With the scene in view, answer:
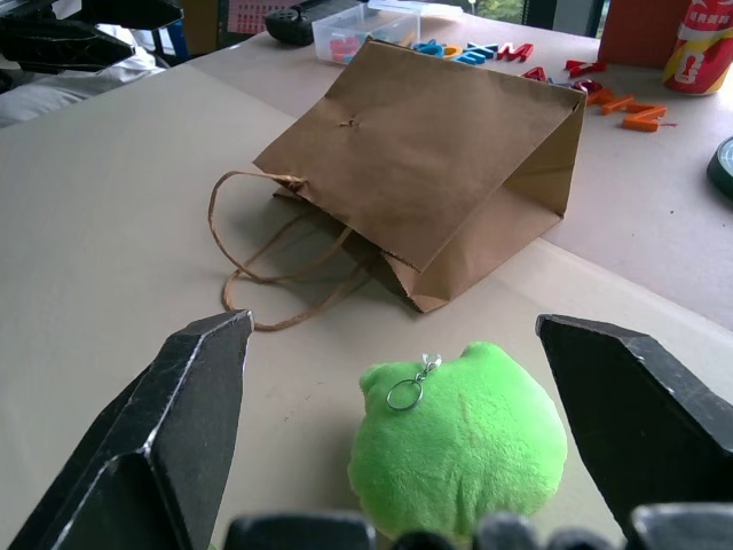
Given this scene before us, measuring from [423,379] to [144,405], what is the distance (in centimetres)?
13.0

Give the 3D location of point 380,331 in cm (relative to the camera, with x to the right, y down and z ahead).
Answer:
(1.2, 3.3, 26.7)

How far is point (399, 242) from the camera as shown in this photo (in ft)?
0.888

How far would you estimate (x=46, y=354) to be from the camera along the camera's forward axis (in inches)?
11.42

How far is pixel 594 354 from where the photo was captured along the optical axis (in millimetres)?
83

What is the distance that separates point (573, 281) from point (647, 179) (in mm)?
147

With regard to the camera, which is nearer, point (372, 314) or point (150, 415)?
point (150, 415)

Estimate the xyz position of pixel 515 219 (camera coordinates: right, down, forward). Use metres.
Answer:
(0.107, -0.039, 0.310)

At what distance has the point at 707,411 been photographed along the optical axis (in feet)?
0.204

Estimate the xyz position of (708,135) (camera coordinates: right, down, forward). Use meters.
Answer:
(0.308, -0.124, 0.394)

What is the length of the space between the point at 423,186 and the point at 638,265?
5.86 inches

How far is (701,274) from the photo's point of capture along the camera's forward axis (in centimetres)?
27.7

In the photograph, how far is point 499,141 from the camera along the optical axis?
0.891ft

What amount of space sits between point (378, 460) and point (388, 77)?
28.4 cm

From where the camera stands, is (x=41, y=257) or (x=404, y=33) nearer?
(x=41, y=257)

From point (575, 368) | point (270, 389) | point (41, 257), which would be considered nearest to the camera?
point (575, 368)

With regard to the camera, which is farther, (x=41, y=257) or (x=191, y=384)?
(x=41, y=257)

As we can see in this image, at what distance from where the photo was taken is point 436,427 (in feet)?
0.536

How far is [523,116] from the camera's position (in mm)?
274

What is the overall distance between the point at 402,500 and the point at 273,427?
3.91 inches

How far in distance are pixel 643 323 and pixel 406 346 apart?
0.444ft

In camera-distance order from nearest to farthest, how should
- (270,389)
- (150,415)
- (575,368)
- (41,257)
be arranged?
(150,415) → (575,368) → (270,389) → (41,257)

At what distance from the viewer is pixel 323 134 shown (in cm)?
35.1
